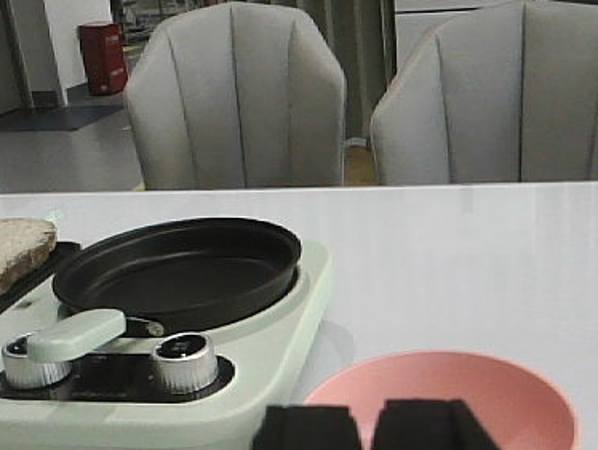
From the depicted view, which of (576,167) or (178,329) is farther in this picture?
(576,167)

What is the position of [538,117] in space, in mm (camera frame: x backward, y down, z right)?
(-1304, -179, 400)

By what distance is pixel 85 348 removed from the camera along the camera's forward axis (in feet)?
1.30

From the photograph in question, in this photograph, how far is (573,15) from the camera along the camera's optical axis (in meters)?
1.28

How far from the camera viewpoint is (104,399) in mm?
412

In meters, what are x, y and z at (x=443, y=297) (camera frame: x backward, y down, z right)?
(-0.621, 0.057, 0.116)

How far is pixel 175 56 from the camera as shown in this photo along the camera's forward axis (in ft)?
5.95

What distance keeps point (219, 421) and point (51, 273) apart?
262mm

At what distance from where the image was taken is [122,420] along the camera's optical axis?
0.39 meters

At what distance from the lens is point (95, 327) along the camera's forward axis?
40.8 centimetres

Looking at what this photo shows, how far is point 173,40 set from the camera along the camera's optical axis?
1815 mm

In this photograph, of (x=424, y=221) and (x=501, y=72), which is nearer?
(x=424, y=221)

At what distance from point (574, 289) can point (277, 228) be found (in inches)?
9.54

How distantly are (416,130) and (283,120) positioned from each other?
57.7 centimetres

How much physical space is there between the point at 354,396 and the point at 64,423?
0.475 feet

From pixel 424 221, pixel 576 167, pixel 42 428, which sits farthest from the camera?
pixel 576 167

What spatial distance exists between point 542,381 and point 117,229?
22.89 inches

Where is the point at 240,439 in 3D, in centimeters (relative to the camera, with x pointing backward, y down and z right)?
(-39.5, 10.7, -2.9)

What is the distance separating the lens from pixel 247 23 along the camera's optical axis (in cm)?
184.0

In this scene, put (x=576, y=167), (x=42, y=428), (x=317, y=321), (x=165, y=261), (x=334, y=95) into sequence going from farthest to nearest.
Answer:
(x=334, y=95) > (x=576, y=167) > (x=165, y=261) > (x=317, y=321) > (x=42, y=428)

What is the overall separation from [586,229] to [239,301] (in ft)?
1.32

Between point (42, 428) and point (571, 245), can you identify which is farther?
point (571, 245)

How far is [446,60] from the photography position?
1.33 metres
